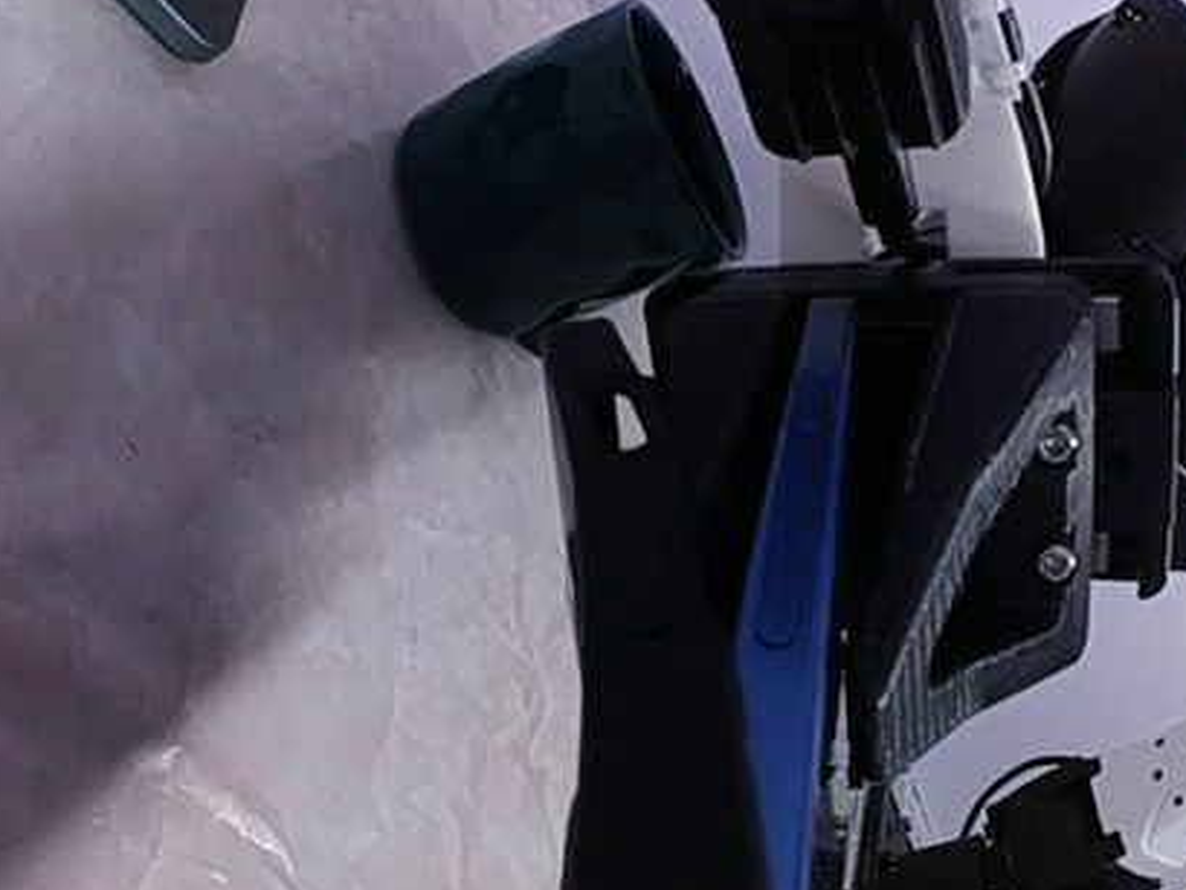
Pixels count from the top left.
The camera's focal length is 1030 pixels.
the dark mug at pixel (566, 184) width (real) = 0.078 m
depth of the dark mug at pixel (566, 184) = 0.277 m
